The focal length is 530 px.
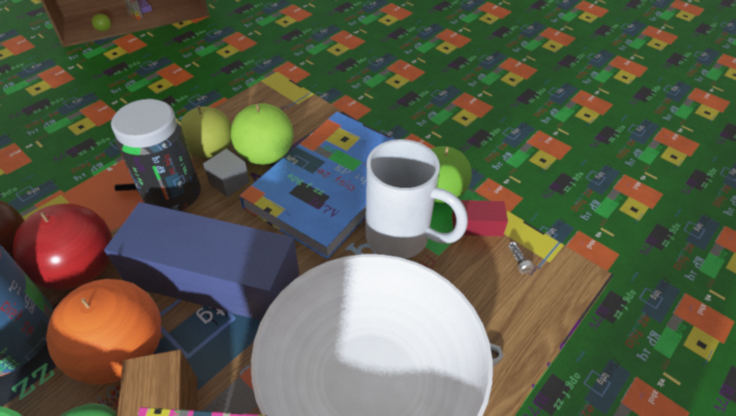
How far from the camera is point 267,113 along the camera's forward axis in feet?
1.90

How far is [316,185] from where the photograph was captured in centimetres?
56.6

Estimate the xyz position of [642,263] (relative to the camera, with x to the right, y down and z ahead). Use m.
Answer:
(0.761, 0.153, 1.461)

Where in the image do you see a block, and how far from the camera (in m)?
(203, 260), 0.456 m

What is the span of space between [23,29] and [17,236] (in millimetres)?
2197

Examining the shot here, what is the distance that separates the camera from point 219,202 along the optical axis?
577mm

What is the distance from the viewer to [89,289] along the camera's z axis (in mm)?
417

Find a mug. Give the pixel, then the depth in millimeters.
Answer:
(405,207), 470 millimeters

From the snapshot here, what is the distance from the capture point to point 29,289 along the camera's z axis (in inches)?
17.29

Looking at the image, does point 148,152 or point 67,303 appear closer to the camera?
point 67,303

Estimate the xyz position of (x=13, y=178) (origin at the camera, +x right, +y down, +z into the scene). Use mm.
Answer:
(-1100, -93, 1637)

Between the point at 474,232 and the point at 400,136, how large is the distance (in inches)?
49.95

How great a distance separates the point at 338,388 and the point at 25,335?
0.26 m

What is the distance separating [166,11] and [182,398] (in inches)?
88.75

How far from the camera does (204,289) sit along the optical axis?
467mm

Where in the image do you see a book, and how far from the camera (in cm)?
(318, 185), 56.6 cm

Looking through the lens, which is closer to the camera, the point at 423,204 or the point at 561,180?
the point at 423,204

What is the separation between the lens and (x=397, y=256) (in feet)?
1.73

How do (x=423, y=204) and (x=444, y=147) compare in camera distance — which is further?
(x=444, y=147)

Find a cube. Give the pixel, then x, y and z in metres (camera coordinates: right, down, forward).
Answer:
(226,172), at (-0.150, -0.037, 0.562)

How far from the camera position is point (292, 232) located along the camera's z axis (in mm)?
542
